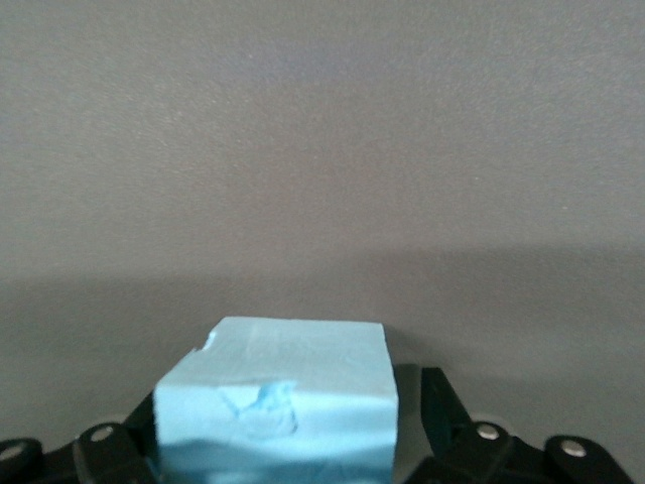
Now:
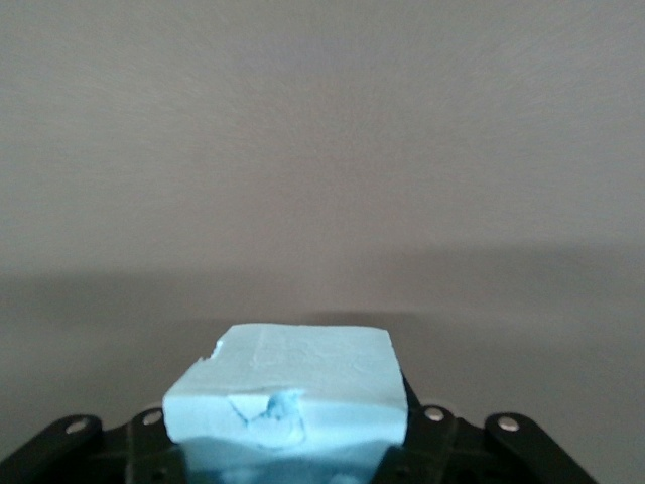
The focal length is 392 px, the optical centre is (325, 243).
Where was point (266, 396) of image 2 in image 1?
moved
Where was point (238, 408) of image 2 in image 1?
moved
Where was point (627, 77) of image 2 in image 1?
out of view
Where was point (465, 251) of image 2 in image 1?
[489, 277]
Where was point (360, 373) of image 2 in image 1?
moved
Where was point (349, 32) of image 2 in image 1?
out of view
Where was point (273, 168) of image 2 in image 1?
[218, 163]
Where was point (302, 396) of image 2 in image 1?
moved
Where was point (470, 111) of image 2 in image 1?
[493, 78]
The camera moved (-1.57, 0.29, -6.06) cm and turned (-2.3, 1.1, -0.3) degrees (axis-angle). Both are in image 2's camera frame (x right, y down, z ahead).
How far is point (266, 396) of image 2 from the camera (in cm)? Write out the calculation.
Match in image 1: it moved, so can't triangulate
Estimated depth ~ 10.1 cm
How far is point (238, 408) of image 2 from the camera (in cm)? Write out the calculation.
Match in image 1: it moved, so can't triangulate
Estimated depth ~ 10.1 cm
